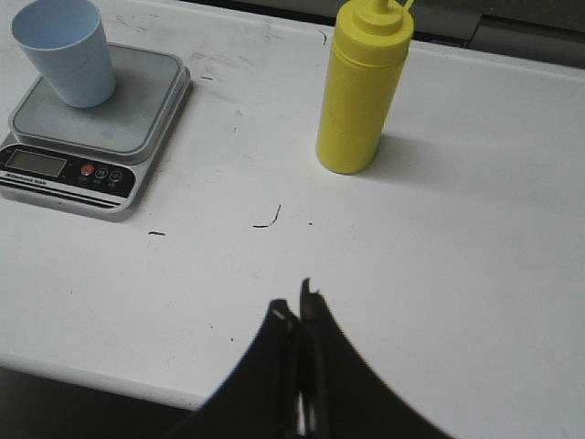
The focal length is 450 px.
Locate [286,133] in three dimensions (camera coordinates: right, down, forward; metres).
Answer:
(-0.004, -0.084, 0.500)

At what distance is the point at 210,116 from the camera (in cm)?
50.6

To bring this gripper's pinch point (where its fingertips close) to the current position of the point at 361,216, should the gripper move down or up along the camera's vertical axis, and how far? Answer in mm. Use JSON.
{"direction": "up", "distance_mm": 25}

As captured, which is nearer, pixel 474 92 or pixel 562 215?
pixel 562 215

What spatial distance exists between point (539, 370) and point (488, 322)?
5.3 centimetres

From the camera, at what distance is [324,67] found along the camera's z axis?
1.831ft

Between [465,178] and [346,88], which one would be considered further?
[465,178]

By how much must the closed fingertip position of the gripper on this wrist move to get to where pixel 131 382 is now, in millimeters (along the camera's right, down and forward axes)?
(-128, 105, 242)

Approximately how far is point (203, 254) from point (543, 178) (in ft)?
1.19

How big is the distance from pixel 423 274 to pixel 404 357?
3.15 inches

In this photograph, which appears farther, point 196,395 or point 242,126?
point 242,126

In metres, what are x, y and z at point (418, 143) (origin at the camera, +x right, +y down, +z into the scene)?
(0.143, -0.073, 0.501)

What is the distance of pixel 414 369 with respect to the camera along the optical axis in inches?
14.72

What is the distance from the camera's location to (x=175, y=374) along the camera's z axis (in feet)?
1.19

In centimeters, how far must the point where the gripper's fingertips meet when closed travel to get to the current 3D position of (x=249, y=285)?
29.4

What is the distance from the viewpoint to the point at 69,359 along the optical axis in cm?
36.4

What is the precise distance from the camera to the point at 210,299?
1.303 feet

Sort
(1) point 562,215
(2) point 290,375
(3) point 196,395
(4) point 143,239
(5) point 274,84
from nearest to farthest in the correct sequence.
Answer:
(2) point 290,375 < (3) point 196,395 < (4) point 143,239 < (1) point 562,215 < (5) point 274,84

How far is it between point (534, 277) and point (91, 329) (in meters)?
0.40

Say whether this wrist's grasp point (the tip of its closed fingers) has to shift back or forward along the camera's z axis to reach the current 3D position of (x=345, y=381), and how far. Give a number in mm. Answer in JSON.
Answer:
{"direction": "back", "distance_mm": 42}

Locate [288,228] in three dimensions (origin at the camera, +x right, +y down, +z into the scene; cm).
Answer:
(-0.1, 1.9, 43.8)

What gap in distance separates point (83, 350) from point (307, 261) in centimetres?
20.2

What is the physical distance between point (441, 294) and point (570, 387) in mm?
122

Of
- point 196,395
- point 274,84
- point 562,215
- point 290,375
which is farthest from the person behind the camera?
point 274,84

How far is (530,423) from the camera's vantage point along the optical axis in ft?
1.17

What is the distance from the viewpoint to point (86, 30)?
432 millimetres

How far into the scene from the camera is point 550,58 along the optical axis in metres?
0.58
